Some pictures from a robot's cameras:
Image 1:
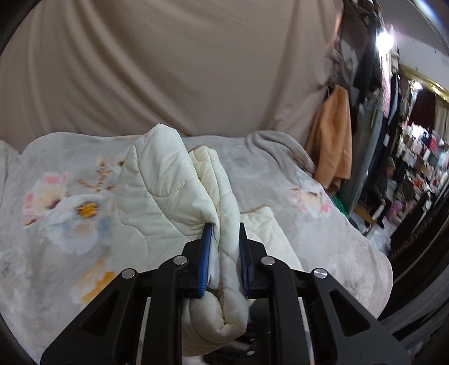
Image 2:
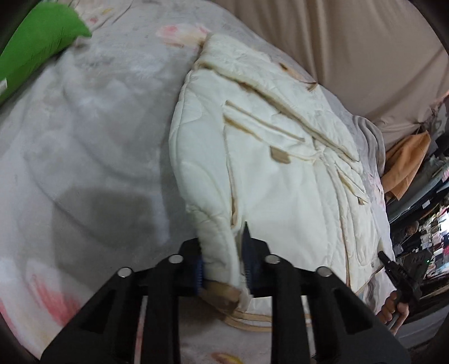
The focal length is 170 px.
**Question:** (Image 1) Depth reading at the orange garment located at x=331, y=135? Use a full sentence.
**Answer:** The image puts the orange garment located at x=331, y=135 at a depth of 701 millimeters.

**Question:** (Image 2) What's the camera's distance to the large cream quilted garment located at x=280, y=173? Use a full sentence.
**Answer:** The large cream quilted garment located at x=280, y=173 is at a depth of 194 millimeters.

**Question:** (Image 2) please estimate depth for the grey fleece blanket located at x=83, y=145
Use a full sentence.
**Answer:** Seen from the camera, the grey fleece blanket located at x=83, y=145 lies at a depth of 108 millimeters.

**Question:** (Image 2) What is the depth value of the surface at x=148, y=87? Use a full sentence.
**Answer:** Along the camera's viewing axis, the surface at x=148, y=87 is 175 millimeters out.

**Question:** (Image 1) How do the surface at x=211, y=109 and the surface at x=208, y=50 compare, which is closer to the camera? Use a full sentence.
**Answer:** Weighing the surface at x=211, y=109 against the surface at x=208, y=50 for camera distance, the nearer is the surface at x=208, y=50.

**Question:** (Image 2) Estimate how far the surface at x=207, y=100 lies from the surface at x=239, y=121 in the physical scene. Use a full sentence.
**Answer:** The straight-line distance between the surface at x=239, y=121 and the surface at x=207, y=100 is 48 millimeters.

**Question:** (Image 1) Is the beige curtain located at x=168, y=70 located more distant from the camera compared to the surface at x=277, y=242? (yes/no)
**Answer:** yes

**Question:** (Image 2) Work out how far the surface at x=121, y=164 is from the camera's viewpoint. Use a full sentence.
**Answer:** From where the picture was taken, the surface at x=121, y=164 is about 122 millimeters away.

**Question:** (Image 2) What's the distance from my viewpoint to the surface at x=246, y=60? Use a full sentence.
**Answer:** The camera depth at the surface at x=246, y=60 is 260 millimeters.

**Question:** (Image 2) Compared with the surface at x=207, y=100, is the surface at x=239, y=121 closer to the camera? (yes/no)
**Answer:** no

